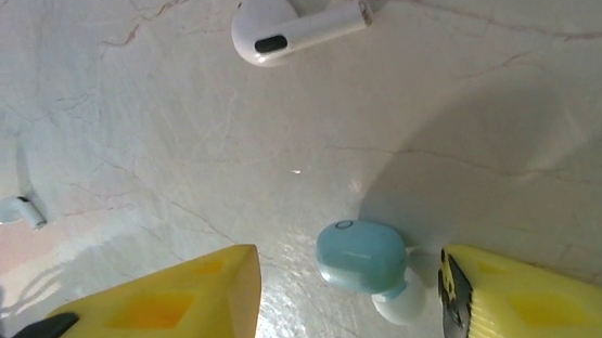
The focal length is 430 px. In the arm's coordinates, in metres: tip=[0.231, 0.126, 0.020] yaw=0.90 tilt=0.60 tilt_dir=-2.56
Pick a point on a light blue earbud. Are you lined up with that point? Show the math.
Light blue earbud: pixel (363, 257)
Spot straight below the gripper: (351, 264)
Error right in the image ~ 0.002 m
Error up in the image ~ 0.002 m
Image right, in the arm's axes = (cos(yaw), sin(yaw)) = (cos(0.90), sin(0.90)) = (0.622, 0.783)
Image up, in the arm's axes = (-sin(yaw), cos(yaw)) = (-0.783, 0.622)
Move = error right * image right + error up * image up = 0.002 * (0.622, 0.783) + 0.002 * (-0.783, 0.622) = (0.000, 0.003) m
Target = tip + move = (0.231, 0.126) + (0.000, 0.003) = (0.231, 0.129) m
Distance to move = sqrt(0.000**2 + 0.003**2) = 0.003 m
Lined up (within 0.02 m)? 0.003 < 0.02, so yes
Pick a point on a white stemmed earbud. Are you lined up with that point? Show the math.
White stemmed earbud: pixel (287, 29)
Spot straight below the gripper: (351, 264)
Error right in the image ~ -0.013 m
Error up in the image ~ 0.051 m
Image right, in the arm's axes = (cos(yaw), sin(yaw)) = (cos(0.90), sin(0.90)) = (0.622, 0.783)
Image up, in the arm's axes = (-sin(yaw), cos(yaw)) = (-0.783, 0.622)
Move = error right * image right + error up * image up = -0.013 * (0.622, 0.783) + 0.051 * (-0.783, 0.622) = (-0.048, 0.022) m
Target = tip + move = (0.231, 0.126) + (-0.048, 0.022) = (0.183, 0.148) m
Distance to move = sqrt((-0.048)**2 + 0.022**2) = 0.053 m
Lined up (within 0.02 m)? 0.053 >= 0.02, so no
